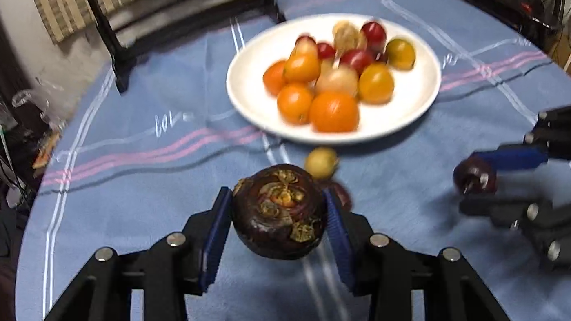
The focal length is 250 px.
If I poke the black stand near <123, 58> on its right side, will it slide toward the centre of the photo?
no
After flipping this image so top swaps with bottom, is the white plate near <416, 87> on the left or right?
right
